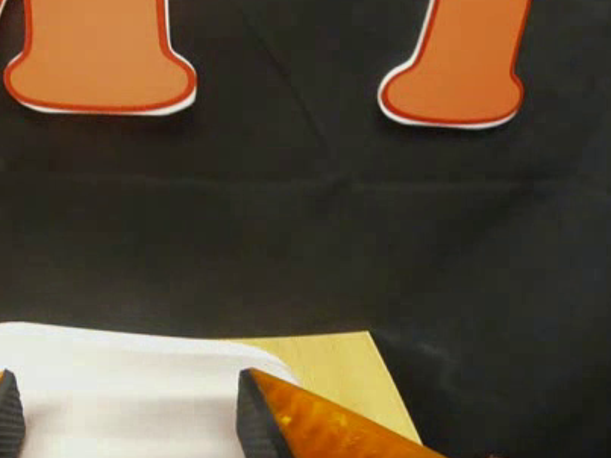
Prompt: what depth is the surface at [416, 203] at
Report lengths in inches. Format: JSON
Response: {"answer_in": 18.8}

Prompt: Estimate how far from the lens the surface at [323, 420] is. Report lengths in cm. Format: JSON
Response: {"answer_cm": 12.4}

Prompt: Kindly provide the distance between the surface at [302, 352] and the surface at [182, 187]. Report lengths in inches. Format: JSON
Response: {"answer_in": 13.6}

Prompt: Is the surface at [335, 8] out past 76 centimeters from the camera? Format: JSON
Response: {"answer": false}

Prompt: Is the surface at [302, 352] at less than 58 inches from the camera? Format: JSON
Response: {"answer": true}

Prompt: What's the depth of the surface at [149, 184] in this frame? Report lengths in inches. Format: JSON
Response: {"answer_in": 14.9}

